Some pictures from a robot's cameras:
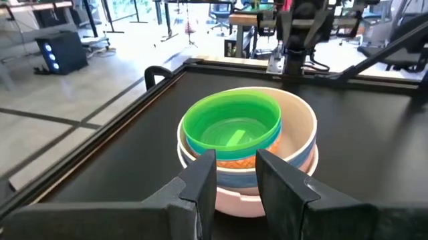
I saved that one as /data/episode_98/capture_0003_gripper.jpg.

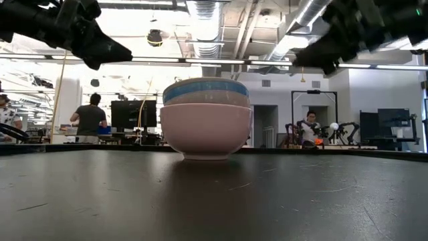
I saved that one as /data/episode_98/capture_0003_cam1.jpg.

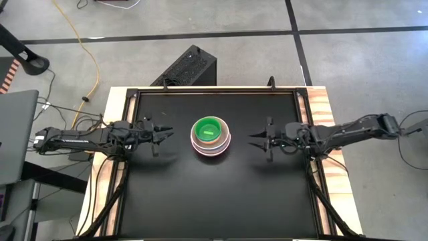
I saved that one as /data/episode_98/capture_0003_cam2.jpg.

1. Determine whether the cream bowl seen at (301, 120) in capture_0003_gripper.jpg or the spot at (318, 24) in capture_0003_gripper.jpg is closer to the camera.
cream bowl seen at (301, 120) in capture_0003_gripper.jpg
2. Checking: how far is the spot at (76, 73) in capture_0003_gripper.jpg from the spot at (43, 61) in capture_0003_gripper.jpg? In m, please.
0.6
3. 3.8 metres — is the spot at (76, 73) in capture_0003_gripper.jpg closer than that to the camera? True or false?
true
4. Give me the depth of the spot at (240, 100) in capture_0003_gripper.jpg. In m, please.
0.3
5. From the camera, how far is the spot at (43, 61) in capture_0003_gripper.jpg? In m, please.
3.1
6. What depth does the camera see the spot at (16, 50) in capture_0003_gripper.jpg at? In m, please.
2.7
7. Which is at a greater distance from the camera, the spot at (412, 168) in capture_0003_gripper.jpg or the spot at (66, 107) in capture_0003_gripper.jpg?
spot at (66, 107) in capture_0003_gripper.jpg
